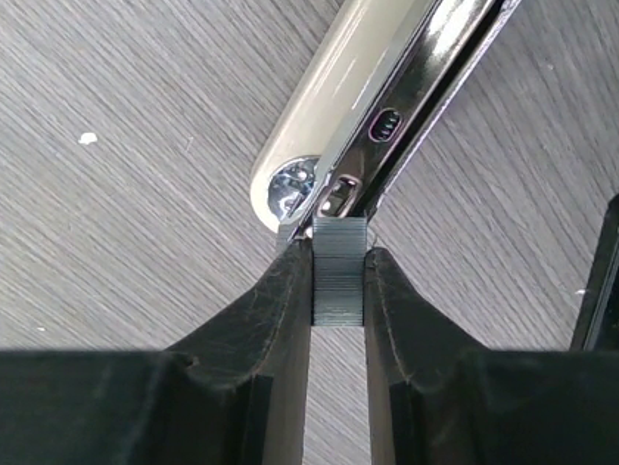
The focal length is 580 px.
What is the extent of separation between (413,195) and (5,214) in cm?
13.3

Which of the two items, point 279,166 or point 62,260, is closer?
point 279,166

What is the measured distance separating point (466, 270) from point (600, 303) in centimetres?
4.8

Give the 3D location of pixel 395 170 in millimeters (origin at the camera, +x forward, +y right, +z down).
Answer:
(149, 23, -16)

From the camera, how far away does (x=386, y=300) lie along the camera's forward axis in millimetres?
101

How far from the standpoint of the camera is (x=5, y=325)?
0.234 m

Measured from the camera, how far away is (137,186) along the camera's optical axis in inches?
7.24

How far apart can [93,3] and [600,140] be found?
145mm

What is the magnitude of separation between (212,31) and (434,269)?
0.353ft

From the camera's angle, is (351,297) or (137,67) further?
(137,67)

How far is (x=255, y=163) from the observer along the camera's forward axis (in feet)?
0.563

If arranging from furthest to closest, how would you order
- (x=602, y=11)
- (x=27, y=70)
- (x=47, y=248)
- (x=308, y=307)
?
(x=47, y=248), (x=27, y=70), (x=602, y=11), (x=308, y=307)

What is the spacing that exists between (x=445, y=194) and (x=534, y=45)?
0.174 feet

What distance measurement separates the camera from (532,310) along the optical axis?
0.696 feet

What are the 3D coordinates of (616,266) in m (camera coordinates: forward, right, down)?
(0.184, 0.101, 0.011)

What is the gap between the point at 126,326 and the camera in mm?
231

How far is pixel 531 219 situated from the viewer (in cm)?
18.3

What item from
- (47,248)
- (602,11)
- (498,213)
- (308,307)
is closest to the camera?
(308,307)

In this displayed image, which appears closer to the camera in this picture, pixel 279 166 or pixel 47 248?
pixel 279 166

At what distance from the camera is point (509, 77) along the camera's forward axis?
0.151 m

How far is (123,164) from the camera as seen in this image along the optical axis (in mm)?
178

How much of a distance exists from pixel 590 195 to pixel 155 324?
0.163 meters

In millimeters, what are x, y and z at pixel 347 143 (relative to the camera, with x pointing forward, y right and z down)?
(142, 9, -22)
